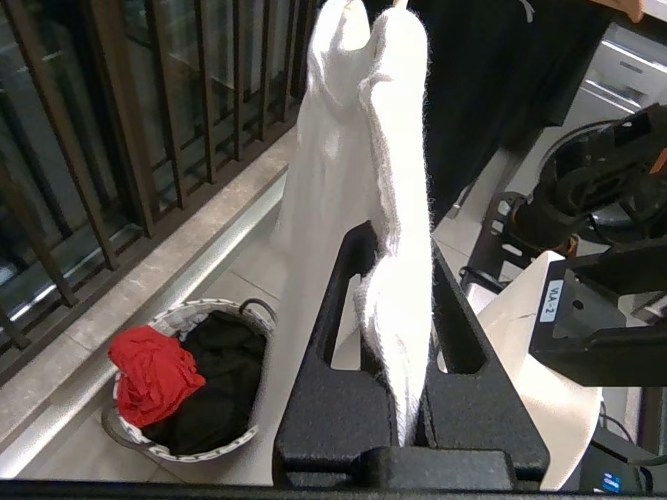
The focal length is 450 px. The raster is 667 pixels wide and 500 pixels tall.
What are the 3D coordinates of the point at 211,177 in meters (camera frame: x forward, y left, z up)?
(1.296, 0.347, 0.207)

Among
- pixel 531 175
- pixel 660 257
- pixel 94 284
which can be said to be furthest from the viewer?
pixel 531 175

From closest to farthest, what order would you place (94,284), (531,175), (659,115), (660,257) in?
(660,257)
(659,115)
(94,284)
(531,175)

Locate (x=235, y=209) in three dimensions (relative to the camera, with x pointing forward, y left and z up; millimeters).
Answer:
(1354, 292, 121)

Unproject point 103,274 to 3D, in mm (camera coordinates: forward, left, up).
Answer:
(1090, 552, -60)

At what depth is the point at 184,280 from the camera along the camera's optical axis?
126.4 centimetres

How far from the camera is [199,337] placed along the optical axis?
3.510ft

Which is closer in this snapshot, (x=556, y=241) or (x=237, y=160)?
(x=556, y=241)

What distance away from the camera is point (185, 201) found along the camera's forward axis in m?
1.242

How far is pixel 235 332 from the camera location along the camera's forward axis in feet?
3.641

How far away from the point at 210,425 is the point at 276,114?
0.973m

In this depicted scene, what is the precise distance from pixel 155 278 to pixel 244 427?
0.447 metres

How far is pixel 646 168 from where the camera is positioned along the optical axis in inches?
20.49

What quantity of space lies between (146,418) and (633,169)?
958 mm

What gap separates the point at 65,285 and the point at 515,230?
2.974ft

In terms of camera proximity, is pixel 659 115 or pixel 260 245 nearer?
pixel 659 115

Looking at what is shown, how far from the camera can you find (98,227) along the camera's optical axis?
0.984 metres

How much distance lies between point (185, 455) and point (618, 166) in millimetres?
923

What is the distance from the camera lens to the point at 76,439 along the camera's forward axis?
1183 mm

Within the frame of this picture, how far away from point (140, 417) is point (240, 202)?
2.194 feet

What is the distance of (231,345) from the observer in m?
1.087

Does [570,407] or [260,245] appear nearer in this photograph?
[570,407]

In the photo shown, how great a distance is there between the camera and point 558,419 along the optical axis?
0.947 feet
